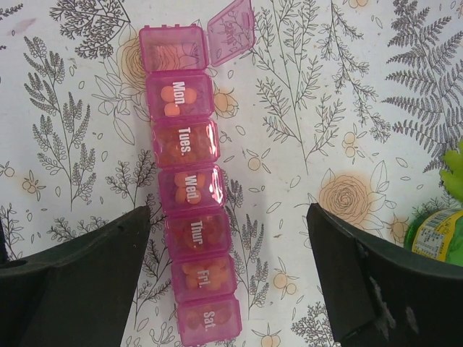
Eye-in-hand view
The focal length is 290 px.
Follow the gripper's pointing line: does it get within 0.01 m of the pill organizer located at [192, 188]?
nope
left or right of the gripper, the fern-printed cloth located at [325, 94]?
right
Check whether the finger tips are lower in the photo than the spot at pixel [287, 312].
nope
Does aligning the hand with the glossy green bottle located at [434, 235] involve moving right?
yep
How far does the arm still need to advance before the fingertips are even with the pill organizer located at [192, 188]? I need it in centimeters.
2.4 cm
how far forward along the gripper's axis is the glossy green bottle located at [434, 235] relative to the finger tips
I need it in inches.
0.6 in
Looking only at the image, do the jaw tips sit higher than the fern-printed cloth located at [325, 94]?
nope
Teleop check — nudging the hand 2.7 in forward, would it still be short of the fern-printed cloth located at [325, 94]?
yep
